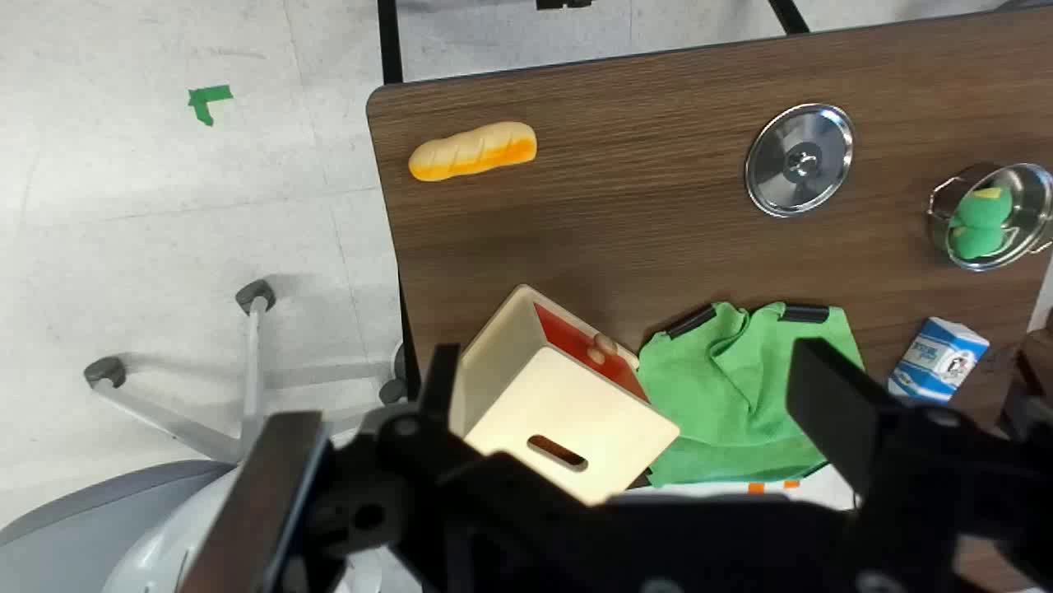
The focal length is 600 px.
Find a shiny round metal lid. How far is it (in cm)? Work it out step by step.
Location: (799, 161)
Edge pixels: (747, 185), (852, 133)
Size in the image = √((852 - 747)² + (185 - 133)²) = 117 px
Real size ≈ 9.7 cm
Distance = focal length · real size / size in the image = 600 · 9.7 / 117 = 49.7 cm
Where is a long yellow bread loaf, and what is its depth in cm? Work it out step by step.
Location: (498, 145)
Edge pixels: (409, 165), (536, 136)
Size in the image = √((536 - 409)² + (165 - 136)²) = 130 px
Real size ≈ 10.4 cm
Distance = focal length · real size / size in the image = 600 · 10.4 / 130 = 48.0 cm
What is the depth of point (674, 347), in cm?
60.1
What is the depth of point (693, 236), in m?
0.541
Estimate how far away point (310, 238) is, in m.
1.332
